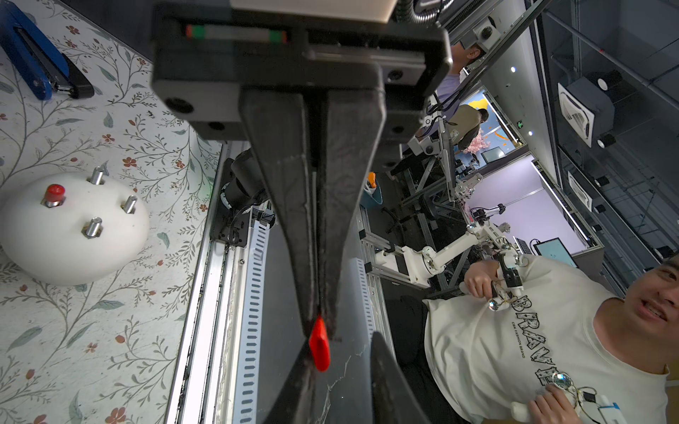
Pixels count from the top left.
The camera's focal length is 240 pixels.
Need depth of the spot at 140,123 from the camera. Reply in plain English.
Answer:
From the lens, the spot at 140,123 is about 444 mm away.
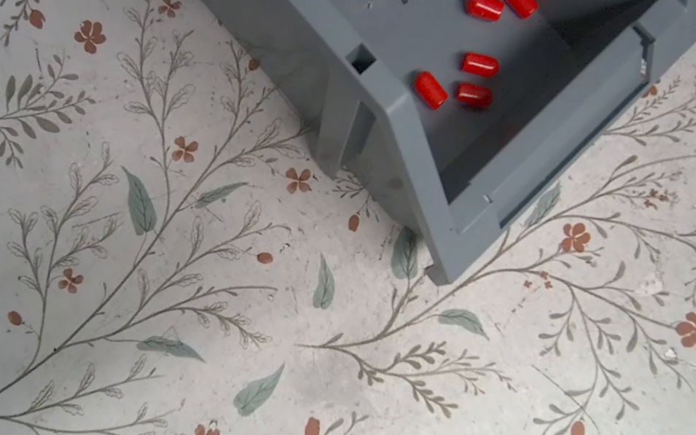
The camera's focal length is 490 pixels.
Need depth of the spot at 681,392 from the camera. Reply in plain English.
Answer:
From the lens, the spot at 681,392 is about 265 mm away.
